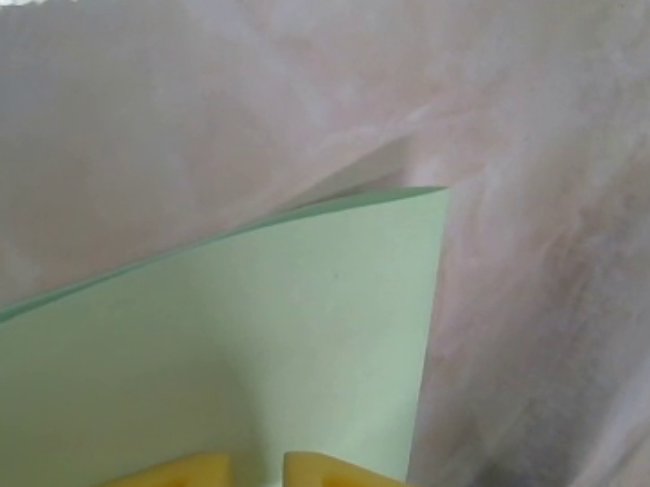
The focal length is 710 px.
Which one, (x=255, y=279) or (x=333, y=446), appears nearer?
(x=255, y=279)

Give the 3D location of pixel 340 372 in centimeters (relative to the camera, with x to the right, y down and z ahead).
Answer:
(0.2, 1.9, 10.3)

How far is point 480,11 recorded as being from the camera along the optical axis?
0.10 meters

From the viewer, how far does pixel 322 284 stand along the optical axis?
94mm

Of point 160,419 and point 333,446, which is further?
point 333,446

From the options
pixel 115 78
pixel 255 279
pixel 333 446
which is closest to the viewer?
pixel 115 78

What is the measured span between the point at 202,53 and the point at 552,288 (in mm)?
105

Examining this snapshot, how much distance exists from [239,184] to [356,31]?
0.078 feet

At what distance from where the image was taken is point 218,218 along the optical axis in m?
0.08

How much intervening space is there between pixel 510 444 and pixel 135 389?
11.0 cm

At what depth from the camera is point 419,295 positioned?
0.11m

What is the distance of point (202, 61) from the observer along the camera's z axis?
7.0 cm

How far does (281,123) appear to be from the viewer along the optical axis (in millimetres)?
80

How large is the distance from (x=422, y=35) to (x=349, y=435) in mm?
60

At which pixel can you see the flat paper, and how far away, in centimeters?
(133, 363), 7.5 centimeters

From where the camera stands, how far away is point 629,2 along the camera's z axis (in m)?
0.14

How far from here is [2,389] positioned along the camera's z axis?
6.4 cm

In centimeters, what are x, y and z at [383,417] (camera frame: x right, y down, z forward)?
(0.9, 2.8, 11.6)
